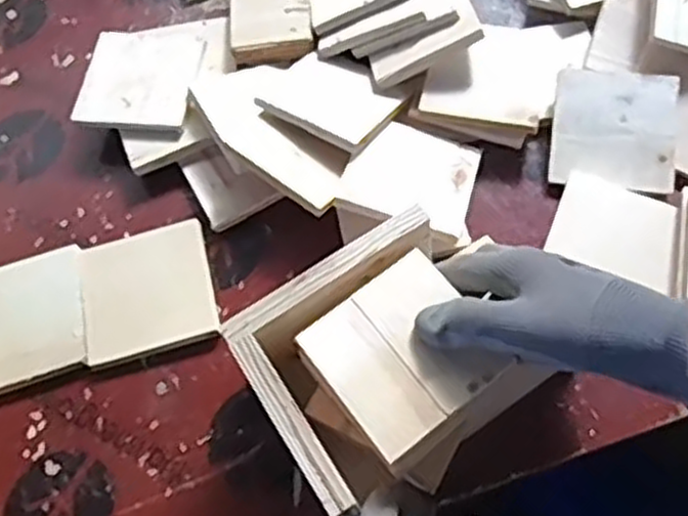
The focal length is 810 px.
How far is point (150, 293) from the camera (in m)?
0.57
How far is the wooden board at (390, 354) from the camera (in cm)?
45.5
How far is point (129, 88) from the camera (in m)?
0.64
